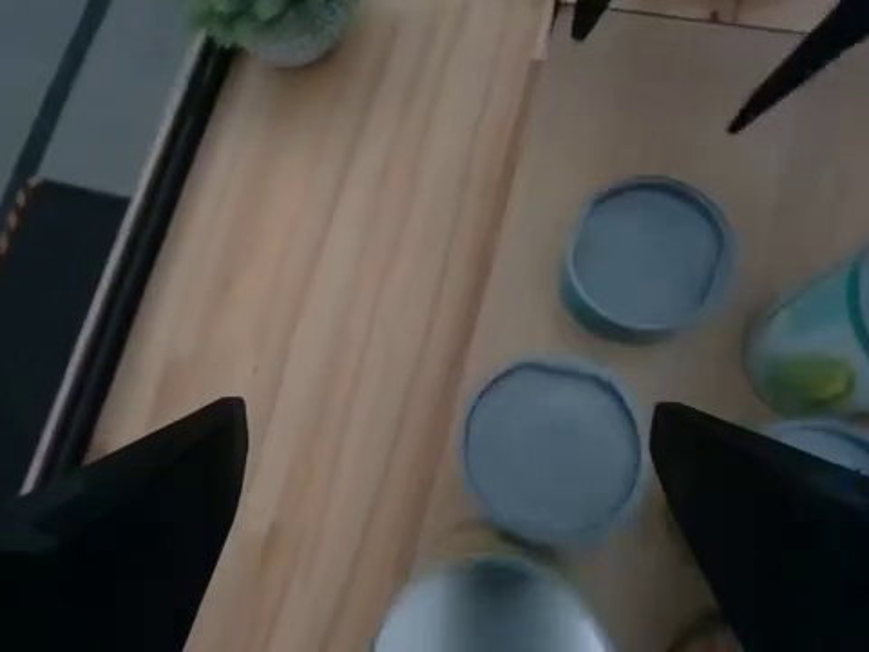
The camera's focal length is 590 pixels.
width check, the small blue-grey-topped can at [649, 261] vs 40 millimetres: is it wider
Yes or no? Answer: Yes
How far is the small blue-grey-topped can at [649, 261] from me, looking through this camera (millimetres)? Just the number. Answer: 234
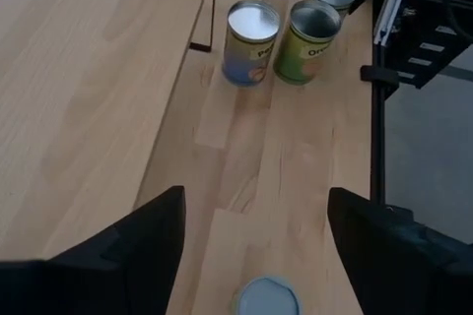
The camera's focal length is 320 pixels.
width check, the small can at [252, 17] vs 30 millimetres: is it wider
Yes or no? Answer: Yes
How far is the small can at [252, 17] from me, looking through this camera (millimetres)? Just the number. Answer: 400
